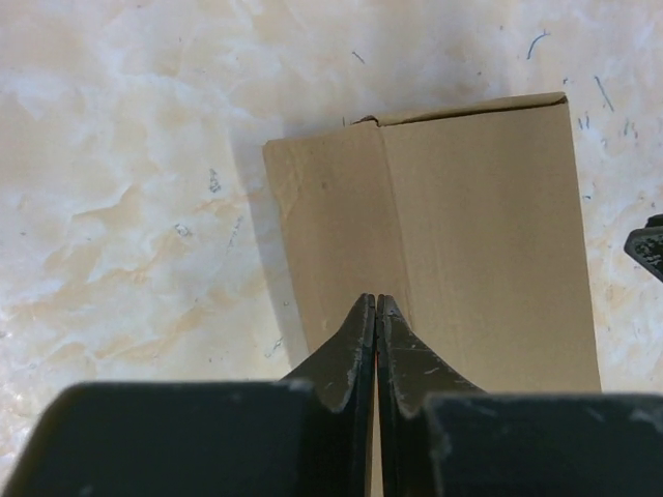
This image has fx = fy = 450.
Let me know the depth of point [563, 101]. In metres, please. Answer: 0.181
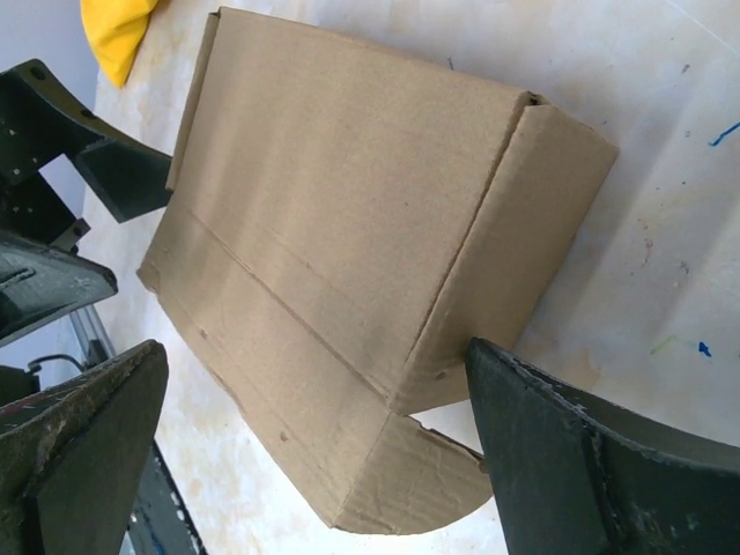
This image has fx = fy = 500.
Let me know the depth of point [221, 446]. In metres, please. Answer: 0.346
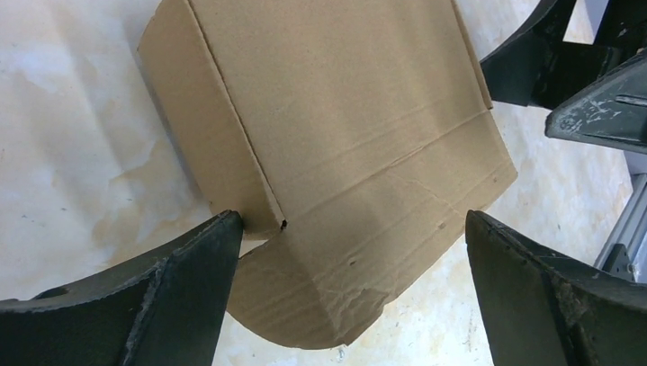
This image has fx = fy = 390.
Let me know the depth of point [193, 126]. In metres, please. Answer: 0.159
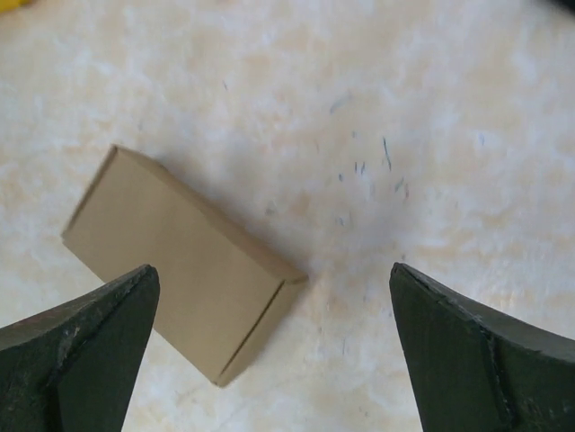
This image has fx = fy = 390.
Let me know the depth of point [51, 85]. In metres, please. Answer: 0.400
